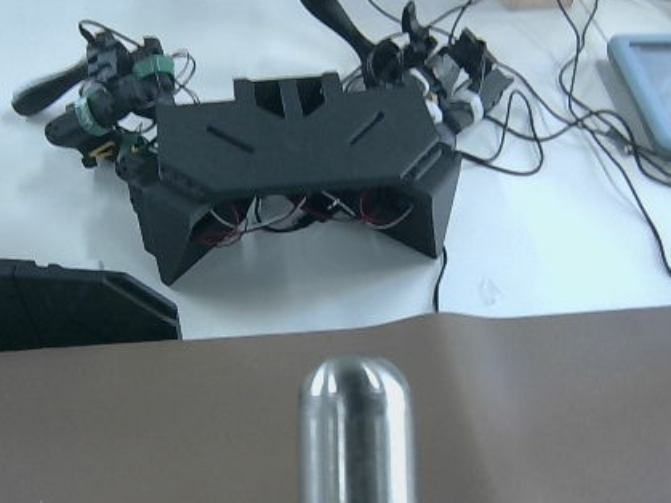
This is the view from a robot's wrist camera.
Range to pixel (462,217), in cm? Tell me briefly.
The z-distance from the camera to pixel (462,217) is 77.1 centimetres.
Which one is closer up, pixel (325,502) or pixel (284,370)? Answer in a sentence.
Out of pixel (325,502) and pixel (284,370), closest to the camera is pixel (325,502).
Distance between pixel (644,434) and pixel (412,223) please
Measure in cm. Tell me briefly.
As the crow flies, pixel (644,434) to pixel (412,223) is 28.7 centimetres.
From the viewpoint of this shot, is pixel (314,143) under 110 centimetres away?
yes
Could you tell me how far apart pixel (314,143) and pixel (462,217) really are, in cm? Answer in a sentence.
Measured point to point, pixel (314,143) and pixel (462,217) are 20.4 centimetres apart.
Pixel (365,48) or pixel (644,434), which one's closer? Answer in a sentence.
Of the two, pixel (644,434) and pixel (365,48), the one nearest the camera is pixel (644,434).
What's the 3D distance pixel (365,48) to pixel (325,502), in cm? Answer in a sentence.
Taking depth into account, pixel (365,48) and pixel (325,502) are 80.1 centimetres apart.
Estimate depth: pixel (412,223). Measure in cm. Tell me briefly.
Judging by eye, pixel (412,223) is 70.1 centimetres from the camera.
